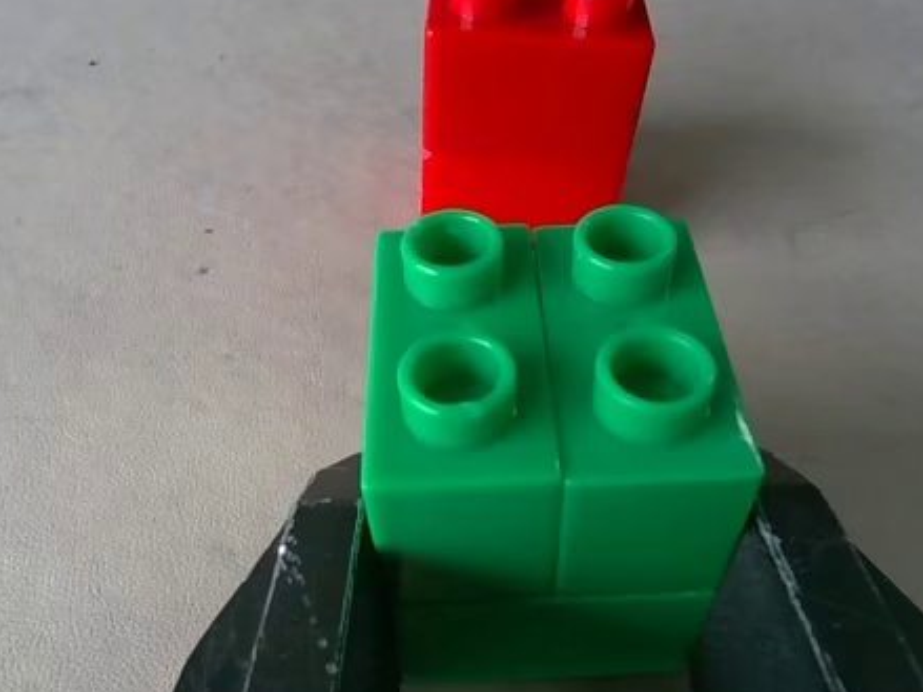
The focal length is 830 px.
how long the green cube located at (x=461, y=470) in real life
roughly 3.8 cm
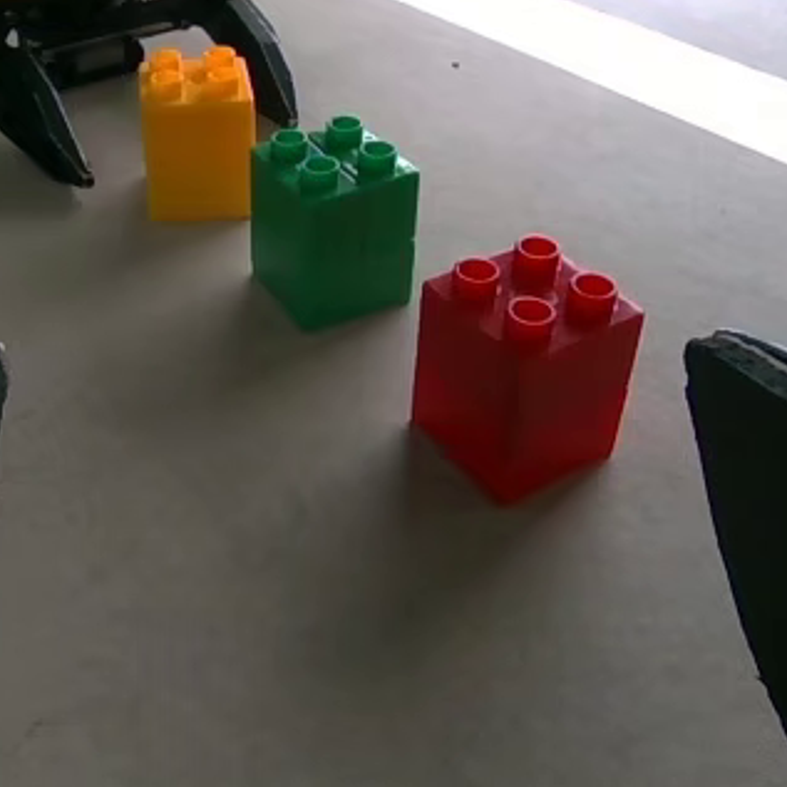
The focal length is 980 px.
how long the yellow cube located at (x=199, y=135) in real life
roughly 4.6 cm
